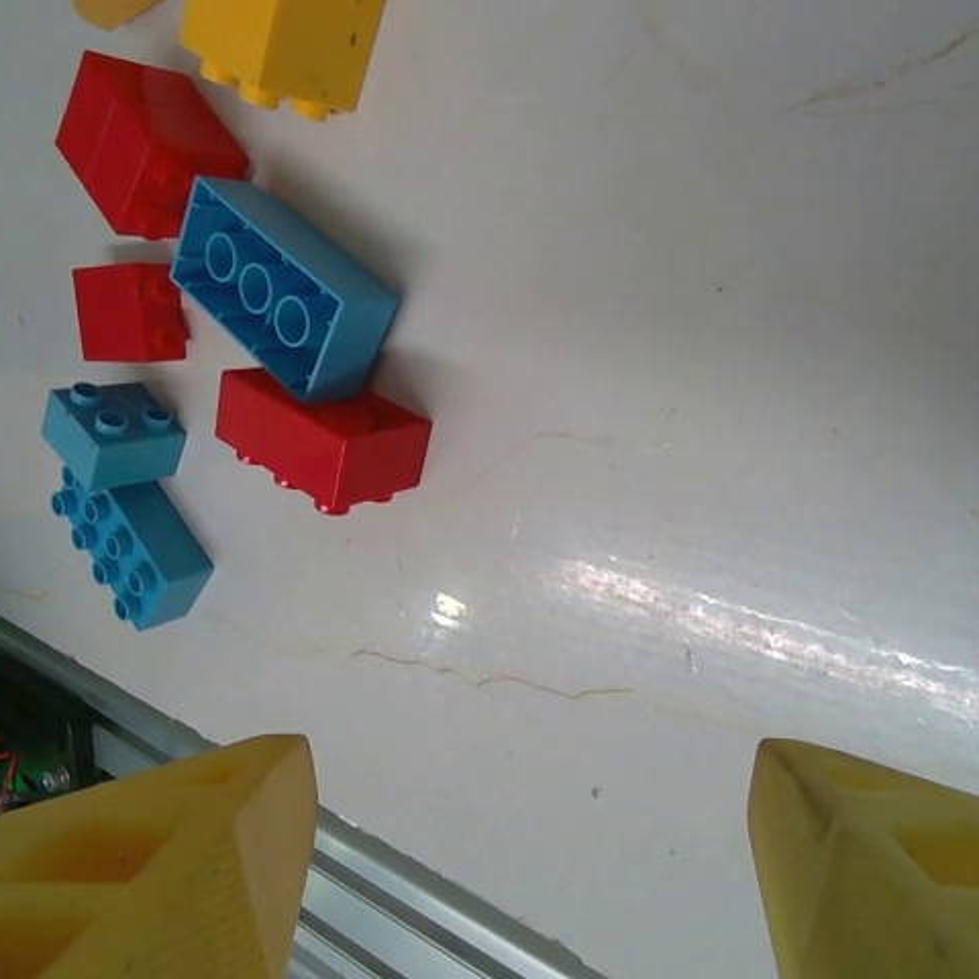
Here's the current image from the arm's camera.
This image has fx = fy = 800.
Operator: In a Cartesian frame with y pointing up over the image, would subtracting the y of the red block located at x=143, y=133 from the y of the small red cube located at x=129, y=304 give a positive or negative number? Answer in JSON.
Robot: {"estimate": "negative"}
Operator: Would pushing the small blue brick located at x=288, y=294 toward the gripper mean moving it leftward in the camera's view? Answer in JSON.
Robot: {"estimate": "no"}
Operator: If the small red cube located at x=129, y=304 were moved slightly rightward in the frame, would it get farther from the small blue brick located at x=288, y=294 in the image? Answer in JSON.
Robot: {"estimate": "no"}
